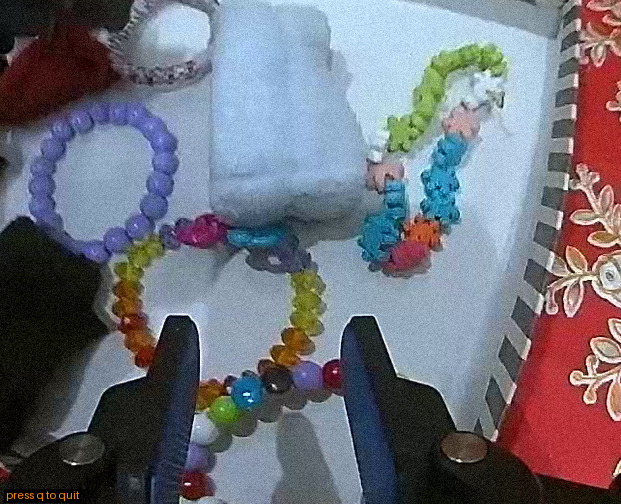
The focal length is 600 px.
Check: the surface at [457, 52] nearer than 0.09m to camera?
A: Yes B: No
B
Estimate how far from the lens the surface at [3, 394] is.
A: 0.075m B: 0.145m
B
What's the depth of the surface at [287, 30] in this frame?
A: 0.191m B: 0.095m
A
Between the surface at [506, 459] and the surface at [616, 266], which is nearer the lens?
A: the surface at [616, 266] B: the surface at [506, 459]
B
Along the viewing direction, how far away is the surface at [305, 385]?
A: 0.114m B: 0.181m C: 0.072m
B
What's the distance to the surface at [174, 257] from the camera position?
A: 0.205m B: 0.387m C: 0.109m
A
